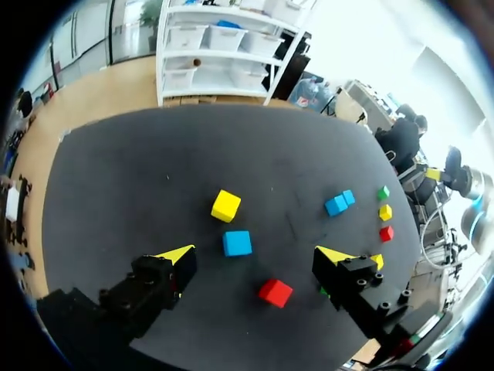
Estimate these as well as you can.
[INFO] width across the small blue cube near (236, 243): 3.5 cm
[INFO] the yellow cube near (225, 205) depth (from camera): 20.9 cm
